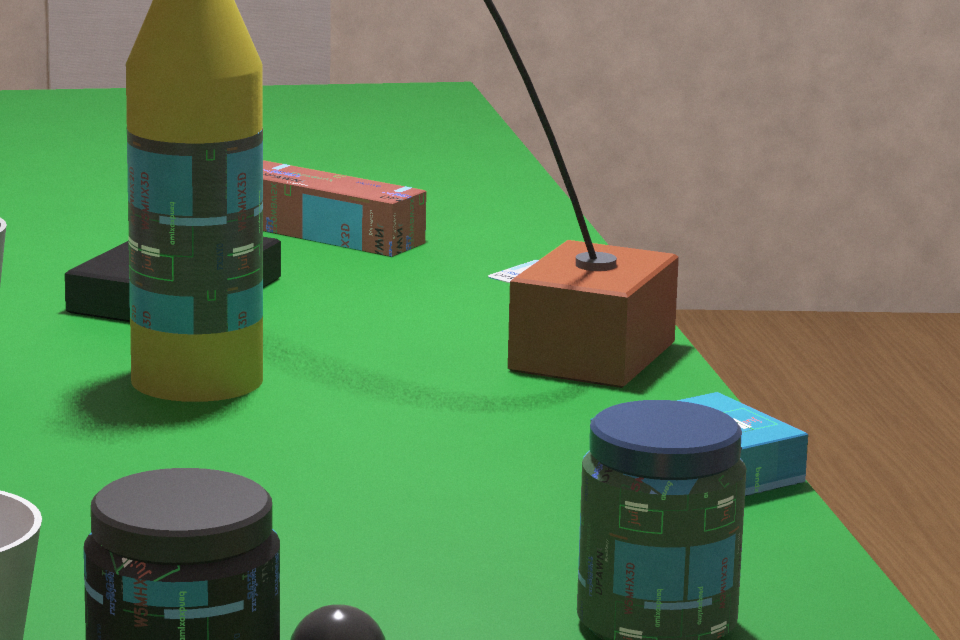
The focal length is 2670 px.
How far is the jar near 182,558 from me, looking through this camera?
about 1.06 metres
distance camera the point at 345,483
about 1.39 metres
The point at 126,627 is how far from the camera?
about 1.07 metres
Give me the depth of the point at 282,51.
about 4.32 metres
